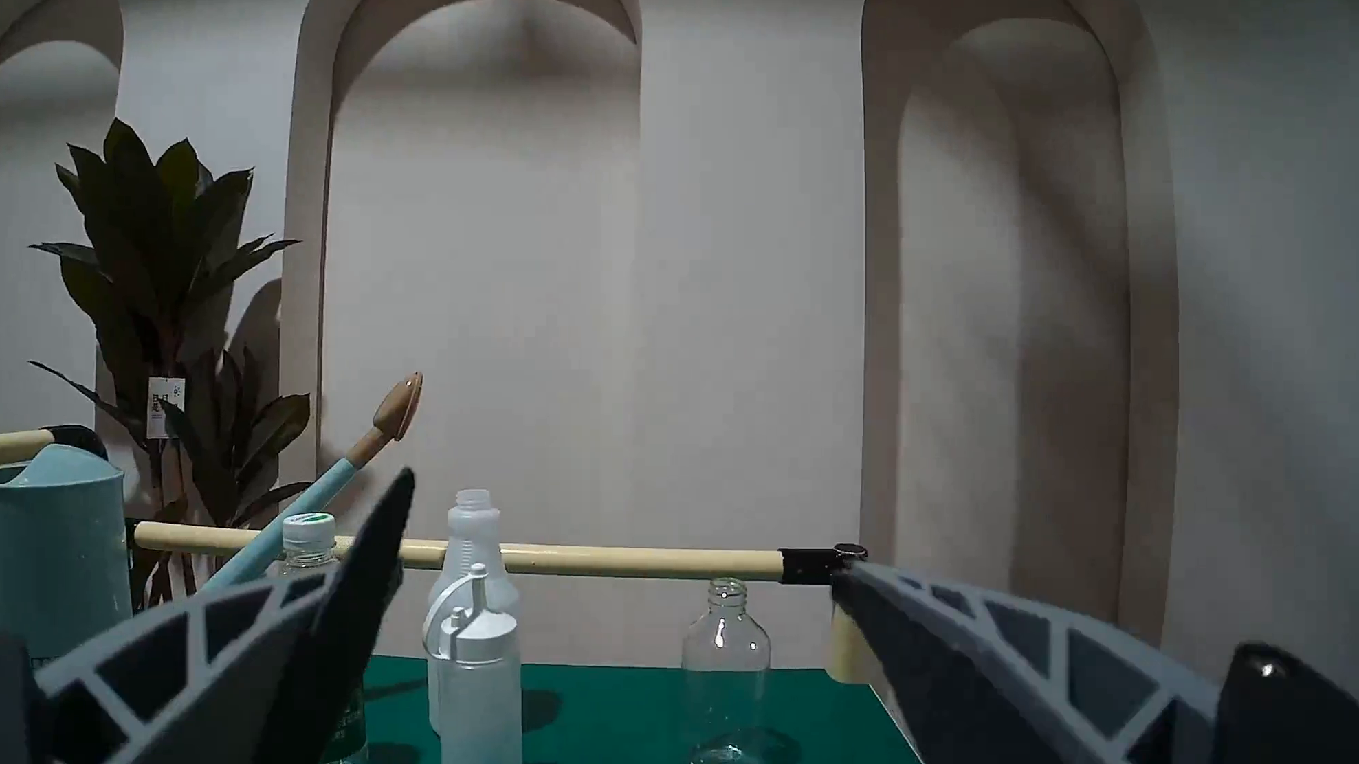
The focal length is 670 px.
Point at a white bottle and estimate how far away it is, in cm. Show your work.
Location: (472, 643)
Opposite edges: (439, 696), (520, 689)
Size in pixels = √((520 - 439)² + (696 - 689)²) = 81 px
True size ≈ 4.9 cm
Distance = focal length · true size / size in pixels = 670 · 4.9 / 81 = 40.5 cm
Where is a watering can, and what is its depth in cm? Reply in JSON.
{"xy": [45, 525], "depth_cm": 37.8}
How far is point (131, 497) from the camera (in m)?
1.46
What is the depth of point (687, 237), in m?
1.45
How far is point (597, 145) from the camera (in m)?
1.64
